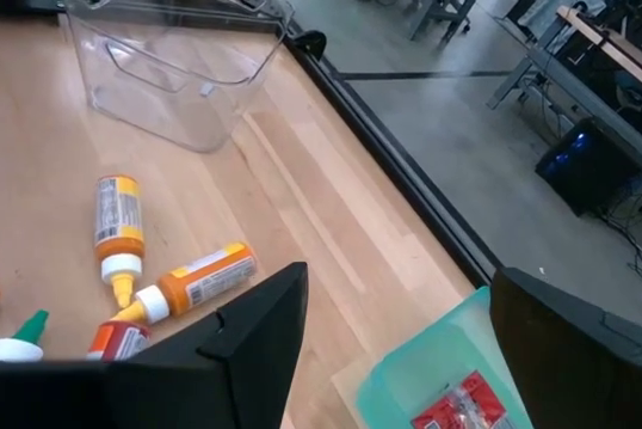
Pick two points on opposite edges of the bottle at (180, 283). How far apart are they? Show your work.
Real size ≈ 3.3 cm
Edges: (174, 270), (192, 306)
Size in the image = √((192 - 174)² + (306 - 270)²) = 40 px
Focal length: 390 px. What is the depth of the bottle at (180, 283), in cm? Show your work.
Distance = focal length × real size / size in the image = 390 × 3.3 / 40 = 32.2 cm
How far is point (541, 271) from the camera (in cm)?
204.7
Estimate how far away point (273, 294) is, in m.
0.08
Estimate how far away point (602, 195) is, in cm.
250.6
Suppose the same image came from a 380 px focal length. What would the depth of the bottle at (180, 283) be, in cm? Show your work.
Distance = focal length × real size / size in the image = 380 × 3.3 / 40 = 31.4 cm
